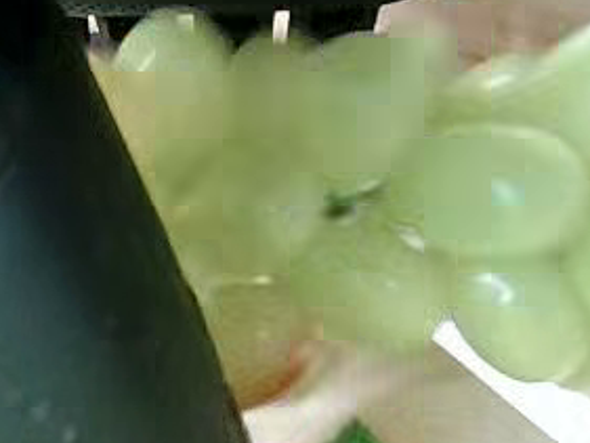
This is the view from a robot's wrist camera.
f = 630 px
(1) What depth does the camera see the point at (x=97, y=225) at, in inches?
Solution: About 2.3 inches.
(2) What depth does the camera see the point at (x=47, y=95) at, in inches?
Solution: About 2.0 inches.
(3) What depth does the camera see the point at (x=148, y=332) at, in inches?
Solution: About 2.5 inches.
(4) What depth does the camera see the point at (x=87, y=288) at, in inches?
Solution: About 2.3 inches.
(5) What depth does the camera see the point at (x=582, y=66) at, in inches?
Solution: About 4.1 inches.
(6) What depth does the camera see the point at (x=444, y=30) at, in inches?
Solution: About 4.8 inches.
